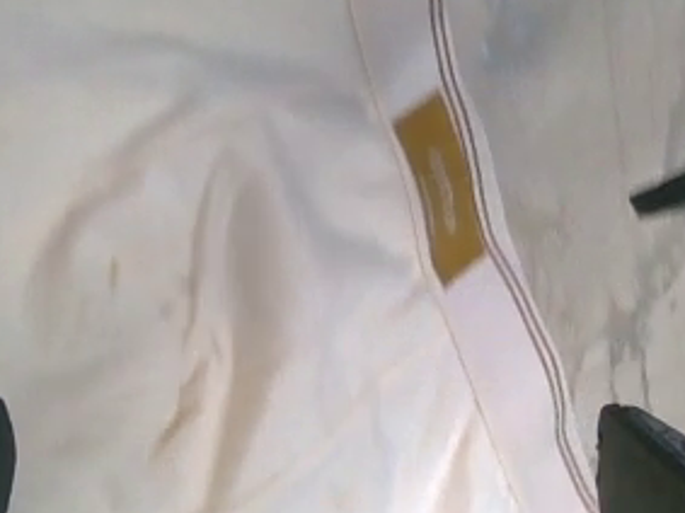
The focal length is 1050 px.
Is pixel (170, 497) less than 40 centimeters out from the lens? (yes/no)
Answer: yes
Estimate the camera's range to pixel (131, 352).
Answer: I'd estimate 26.7 centimeters.
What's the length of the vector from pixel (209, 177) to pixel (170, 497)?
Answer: About 8.5 centimeters apart.
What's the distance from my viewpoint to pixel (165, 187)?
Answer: Approximately 26.8 centimeters.
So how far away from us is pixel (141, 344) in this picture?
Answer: Maybe 26.8 centimeters.
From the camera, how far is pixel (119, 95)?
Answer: 25.7 centimeters from the camera.
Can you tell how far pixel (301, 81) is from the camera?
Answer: 29.1 centimeters or so.
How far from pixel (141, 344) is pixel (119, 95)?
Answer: Looks like 6.3 centimeters.
